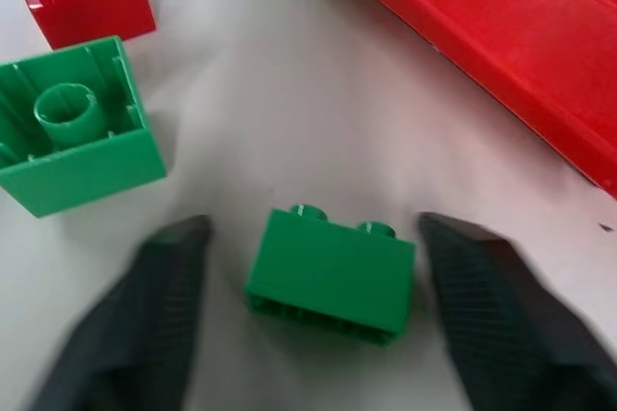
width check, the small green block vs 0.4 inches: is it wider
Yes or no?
Yes
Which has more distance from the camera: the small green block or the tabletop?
The tabletop
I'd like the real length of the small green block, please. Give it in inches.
1.2 inches
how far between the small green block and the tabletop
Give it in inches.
2.0 inches
